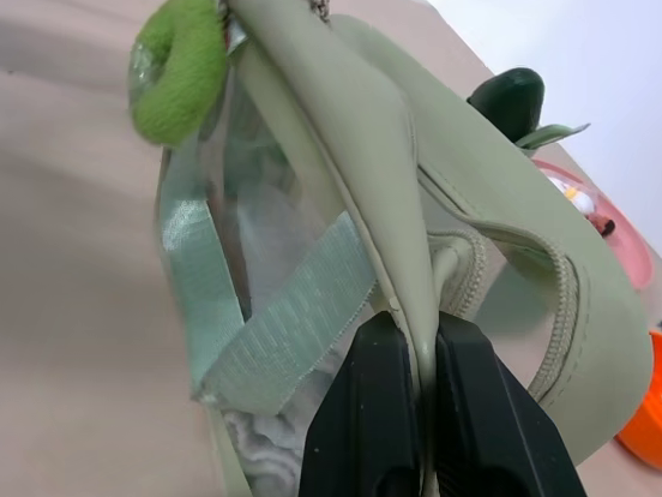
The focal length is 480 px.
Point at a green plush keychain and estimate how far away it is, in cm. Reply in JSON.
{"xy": [178, 61], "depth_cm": 16.0}
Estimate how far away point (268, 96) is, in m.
0.130
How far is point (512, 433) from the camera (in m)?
0.064
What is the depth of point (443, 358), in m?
0.075
